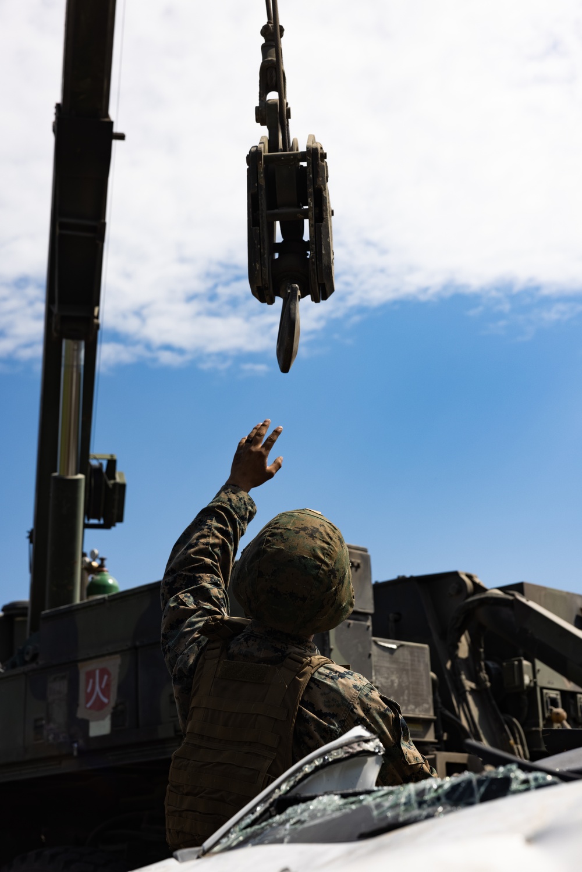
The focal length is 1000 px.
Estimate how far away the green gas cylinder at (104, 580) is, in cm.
803.1
